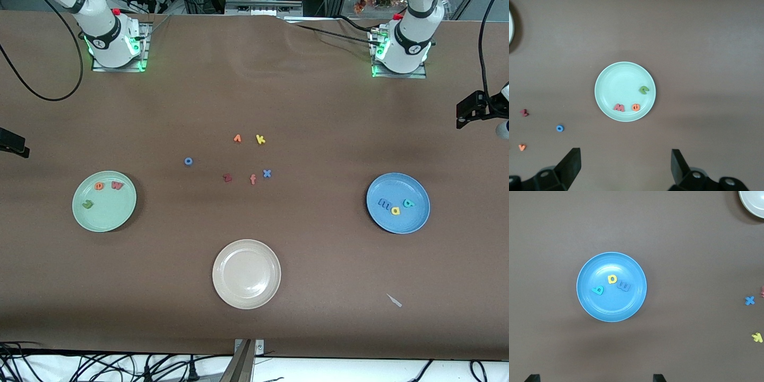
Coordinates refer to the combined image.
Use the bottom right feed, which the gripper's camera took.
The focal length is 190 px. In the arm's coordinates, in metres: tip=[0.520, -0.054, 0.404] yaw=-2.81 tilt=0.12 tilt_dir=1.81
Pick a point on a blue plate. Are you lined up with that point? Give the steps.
Blue plate: at (594, 310)
Where the gripper would land: (607, 298)
Error right in the image: about -0.040 m
Error up in the image: about -0.032 m
Image right, in the arm's axes = (cos(yaw), sin(yaw)) = (cos(-2.81), sin(-2.81)) = (-0.946, -0.326)
Image up, in the arm's axes = (-sin(yaw), cos(yaw)) = (0.326, -0.946)
Move = error right * image right + error up * image up = -0.040 * (-0.946, -0.326) + (-0.032) * (0.326, -0.946) = (0.027, 0.043) m
Target = tip + move = (0.520, -0.054) + (0.027, 0.043) = (0.547, -0.011) m
Distance to move = sqrt(0.027^2 + 0.043^2) = 0.051 m
Lined up (within 0.02 m)? 0.051 >= 0.02, so no
